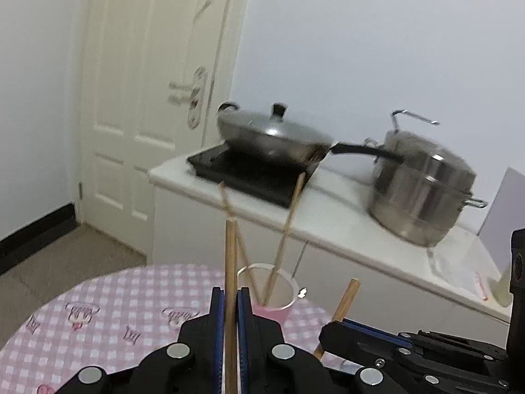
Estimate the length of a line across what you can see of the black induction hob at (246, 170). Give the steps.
Real size ≈ 25.9 cm
Edge pixels: (197, 153), (294, 188)
Apparent size = √((294 − 197)² + (188 − 153)²) = 103 px
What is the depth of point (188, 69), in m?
1.010
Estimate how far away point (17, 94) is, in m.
1.020
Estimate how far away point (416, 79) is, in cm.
69.3
